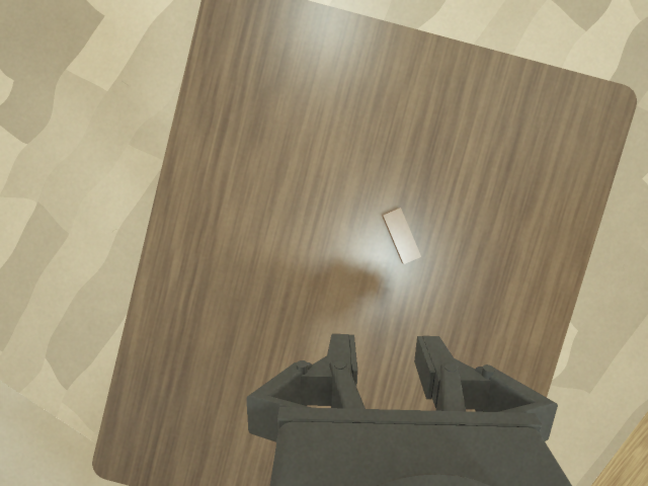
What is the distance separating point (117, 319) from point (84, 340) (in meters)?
0.038

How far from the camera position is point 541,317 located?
36.1cm

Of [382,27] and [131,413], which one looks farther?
[131,413]

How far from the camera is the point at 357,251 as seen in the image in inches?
14.16

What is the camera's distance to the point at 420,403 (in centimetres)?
36.7

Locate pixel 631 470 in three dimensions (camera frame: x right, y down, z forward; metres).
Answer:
(0.800, 0.592, 1.036)

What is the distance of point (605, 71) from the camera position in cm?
34.9

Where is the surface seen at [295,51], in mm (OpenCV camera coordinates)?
(-25, -169, 350)

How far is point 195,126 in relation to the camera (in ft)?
1.164

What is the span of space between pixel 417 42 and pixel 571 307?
0.274 meters

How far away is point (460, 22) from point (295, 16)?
144 mm

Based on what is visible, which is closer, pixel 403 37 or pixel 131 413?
pixel 403 37

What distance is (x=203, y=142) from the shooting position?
1.167ft

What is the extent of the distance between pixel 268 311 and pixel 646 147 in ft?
1.204

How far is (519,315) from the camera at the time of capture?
361 millimetres

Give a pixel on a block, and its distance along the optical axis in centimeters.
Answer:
(401, 236), 34.8 centimeters

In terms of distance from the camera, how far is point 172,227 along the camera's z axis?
361 mm
